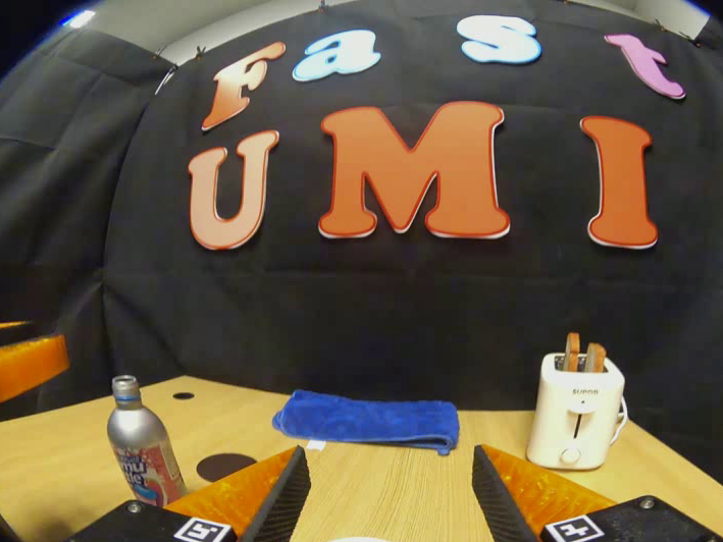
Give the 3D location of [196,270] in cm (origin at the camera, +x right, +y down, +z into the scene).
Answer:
(-42.4, -1.3, 75.9)

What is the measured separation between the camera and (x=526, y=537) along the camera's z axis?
0.173 ft

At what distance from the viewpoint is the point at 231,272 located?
0.72 metres

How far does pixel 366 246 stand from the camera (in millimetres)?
623

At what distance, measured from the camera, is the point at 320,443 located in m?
0.48

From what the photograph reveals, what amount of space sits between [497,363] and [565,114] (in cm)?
59.1

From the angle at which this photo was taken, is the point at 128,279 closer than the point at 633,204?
No

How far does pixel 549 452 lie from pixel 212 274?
799mm

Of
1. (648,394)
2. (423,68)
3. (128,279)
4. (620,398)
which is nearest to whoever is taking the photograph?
(620,398)

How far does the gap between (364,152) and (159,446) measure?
63.6cm

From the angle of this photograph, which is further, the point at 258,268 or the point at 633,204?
the point at 258,268

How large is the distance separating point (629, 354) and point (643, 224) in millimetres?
289

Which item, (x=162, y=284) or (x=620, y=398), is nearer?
(x=620, y=398)

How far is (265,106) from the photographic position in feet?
2.35

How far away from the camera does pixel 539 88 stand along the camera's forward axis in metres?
0.51

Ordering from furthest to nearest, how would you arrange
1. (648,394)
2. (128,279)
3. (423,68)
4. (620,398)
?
(128,279), (423,68), (648,394), (620,398)

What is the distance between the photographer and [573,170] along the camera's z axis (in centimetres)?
48.8

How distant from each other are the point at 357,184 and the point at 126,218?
77.7 cm

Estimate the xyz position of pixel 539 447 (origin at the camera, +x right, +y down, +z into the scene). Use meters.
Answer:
(0.248, 0.275, 0.339)

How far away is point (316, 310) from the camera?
660 millimetres

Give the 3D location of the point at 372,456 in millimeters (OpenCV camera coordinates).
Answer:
(12, 325, 427)

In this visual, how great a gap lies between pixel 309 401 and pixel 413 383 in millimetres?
213

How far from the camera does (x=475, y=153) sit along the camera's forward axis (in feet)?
1.81
